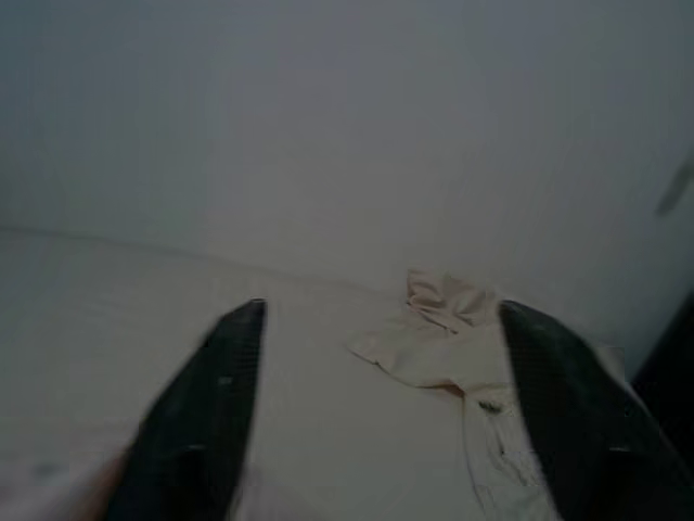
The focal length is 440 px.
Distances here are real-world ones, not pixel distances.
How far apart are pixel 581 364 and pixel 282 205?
0.89 m

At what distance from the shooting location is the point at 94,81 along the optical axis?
0.88 metres

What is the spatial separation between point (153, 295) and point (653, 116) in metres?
1.02

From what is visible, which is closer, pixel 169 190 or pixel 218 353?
pixel 218 353

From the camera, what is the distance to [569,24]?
0.82m

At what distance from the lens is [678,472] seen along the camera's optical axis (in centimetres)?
6.4

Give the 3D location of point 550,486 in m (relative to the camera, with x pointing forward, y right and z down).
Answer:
(0.085, 0.039, 0.045)

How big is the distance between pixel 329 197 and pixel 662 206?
0.66 m

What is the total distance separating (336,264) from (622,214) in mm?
594

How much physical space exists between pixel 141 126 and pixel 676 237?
1.10m

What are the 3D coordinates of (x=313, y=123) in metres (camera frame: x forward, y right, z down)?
(0.867, -0.068, -0.258)

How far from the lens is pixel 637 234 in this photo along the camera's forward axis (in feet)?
2.88

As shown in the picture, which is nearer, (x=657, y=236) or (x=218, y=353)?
(x=218, y=353)

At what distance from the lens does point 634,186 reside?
0.85 meters

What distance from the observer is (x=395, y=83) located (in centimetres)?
83.9

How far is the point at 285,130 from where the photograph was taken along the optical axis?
878mm

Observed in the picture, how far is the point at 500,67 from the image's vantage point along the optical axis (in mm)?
831

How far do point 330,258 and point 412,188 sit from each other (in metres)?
0.24

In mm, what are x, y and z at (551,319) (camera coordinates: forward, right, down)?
(100, 46, 15)

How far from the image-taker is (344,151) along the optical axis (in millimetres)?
882
